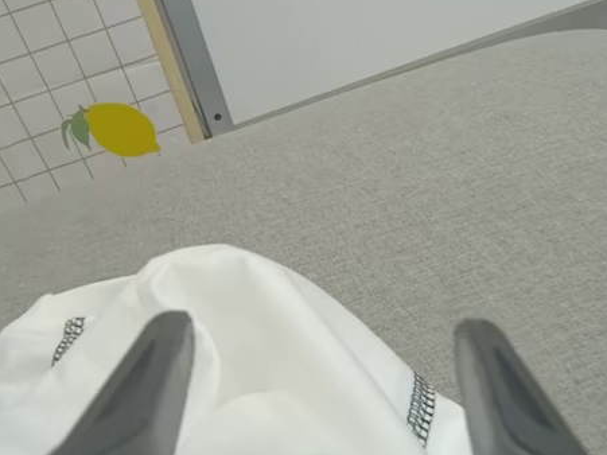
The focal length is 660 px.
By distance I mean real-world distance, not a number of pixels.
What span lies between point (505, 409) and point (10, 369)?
0.20 metres

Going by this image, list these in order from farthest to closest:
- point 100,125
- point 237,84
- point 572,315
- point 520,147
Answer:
1. point 237,84
2. point 100,125
3. point 520,147
4. point 572,315

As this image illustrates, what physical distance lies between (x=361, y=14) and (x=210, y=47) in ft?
0.82

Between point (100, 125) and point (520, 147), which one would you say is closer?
point (520, 147)

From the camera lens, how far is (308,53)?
3.666 ft

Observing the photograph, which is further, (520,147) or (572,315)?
(520,147)

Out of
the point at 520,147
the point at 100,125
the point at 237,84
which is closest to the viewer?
the point at 520,147

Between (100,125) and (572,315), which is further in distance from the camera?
(100,125)

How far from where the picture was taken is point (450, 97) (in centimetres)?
40.5

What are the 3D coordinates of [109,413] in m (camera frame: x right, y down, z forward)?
(-0.025, 0.024, 0.085)

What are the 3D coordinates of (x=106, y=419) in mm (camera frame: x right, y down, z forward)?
(-25, 25, 84)

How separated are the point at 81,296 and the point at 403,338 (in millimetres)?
128

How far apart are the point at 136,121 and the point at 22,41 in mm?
169

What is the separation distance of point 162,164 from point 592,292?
0.27 meters

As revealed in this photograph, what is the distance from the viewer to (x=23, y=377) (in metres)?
0.23

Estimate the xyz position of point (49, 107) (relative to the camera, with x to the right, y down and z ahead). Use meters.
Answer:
(-0.328, -0.155, 0.870)

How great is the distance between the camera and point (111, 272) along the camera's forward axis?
0.32 meters

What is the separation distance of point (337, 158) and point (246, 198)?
0.06 metres

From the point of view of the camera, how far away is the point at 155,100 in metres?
0.90

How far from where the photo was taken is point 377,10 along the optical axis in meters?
1.11

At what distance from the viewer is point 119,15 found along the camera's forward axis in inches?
33.08

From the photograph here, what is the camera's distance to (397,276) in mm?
271

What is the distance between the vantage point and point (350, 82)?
3.813ft
